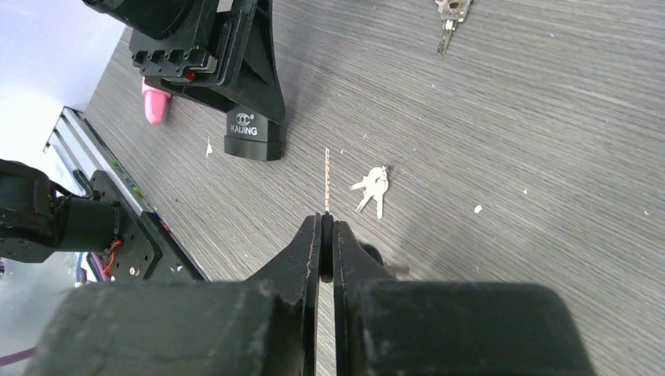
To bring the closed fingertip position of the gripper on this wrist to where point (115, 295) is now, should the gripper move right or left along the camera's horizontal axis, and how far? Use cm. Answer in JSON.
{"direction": "left", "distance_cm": 1.9}

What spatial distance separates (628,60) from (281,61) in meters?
0.268

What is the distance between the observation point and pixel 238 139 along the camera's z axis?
30.7 centimetres

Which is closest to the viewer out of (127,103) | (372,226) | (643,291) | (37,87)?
(643,291)

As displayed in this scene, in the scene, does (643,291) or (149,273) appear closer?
(643,291)

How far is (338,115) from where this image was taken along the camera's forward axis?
0.946 ft

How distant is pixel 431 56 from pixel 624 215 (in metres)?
0.159

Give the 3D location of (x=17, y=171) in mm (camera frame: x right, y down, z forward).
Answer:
(-309, -18, 327)

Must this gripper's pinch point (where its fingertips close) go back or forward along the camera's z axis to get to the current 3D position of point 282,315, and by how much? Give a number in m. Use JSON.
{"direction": "back", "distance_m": 0.106}

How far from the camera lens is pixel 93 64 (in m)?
0.584

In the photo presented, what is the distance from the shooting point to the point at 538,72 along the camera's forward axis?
0.215 meters

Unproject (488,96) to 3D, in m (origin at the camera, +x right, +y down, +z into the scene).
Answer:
(0.104, -0.063, 0.228)

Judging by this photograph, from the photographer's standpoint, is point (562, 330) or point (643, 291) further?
point (643, 291)

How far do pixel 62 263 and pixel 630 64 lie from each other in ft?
2.167

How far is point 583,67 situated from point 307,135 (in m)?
0.202

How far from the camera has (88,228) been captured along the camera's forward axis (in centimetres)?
37.5

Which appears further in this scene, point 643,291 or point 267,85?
point 267,85

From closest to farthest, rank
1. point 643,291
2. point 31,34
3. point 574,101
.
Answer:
point 643,291 → point 574,101 → point 31,34

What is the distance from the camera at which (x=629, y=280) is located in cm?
17.5

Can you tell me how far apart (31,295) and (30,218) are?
0.301 m

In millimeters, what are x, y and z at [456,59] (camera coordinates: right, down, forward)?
(88, -94, 244)

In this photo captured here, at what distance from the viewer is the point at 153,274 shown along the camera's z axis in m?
0.373

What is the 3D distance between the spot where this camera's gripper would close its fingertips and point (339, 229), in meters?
0.022

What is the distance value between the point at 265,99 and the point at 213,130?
12.8 cm

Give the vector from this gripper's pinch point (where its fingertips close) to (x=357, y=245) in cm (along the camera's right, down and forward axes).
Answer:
(1.0, 0.2, -3.9)

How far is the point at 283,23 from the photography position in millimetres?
344

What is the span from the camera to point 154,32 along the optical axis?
21.2cm
